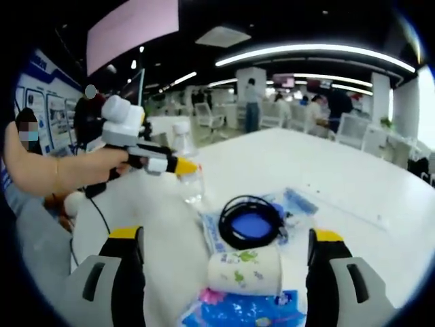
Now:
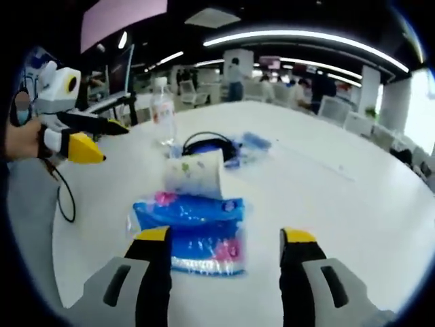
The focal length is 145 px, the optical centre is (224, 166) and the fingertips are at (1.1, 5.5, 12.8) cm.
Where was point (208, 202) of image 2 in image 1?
[261, 298]
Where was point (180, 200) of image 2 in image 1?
[230, 299]
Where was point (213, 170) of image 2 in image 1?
[275, 280]
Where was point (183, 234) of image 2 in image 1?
out of view
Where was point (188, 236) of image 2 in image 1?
out of view
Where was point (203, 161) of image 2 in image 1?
[262, 271]
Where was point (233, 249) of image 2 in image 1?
out of view
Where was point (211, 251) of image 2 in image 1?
out of view
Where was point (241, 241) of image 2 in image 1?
out of view
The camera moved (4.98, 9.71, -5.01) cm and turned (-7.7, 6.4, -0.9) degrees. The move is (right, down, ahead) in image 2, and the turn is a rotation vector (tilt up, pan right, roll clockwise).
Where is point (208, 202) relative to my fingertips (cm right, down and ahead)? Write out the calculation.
In image 1: (261, 298)
Lens distortion: too large to triangulate
Depth by eye ≈ 19.2 cm
Right of the camera ≈ -2.2 cm
Down from the camera ≈ 4.9 cm
From the fingertips = (right, down, depth) - fingertips = (-2.2, 4.9, 19.2) - (1.1, 5.5, 12.8) = (-3.3, -0.6, 6.4) cm
Would closing now pinch that exact spot? no
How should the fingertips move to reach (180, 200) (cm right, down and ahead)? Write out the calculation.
In image 1: (230, 299)
Lens distortion: too large to triangulate
Depth by eye ≈ 19.0 cm
Right of the camera ≈ -6.1 cm
Down from the camera ≈ 4.7 cm
From the fingertips = (right, down, depth) - fingertips = (-6.1, 4.7, 19.0) - (1.1, 5.5, 12.8) = (-7.2, -0.8, 6.2) cm
Would closing now pinch that exact spot? no
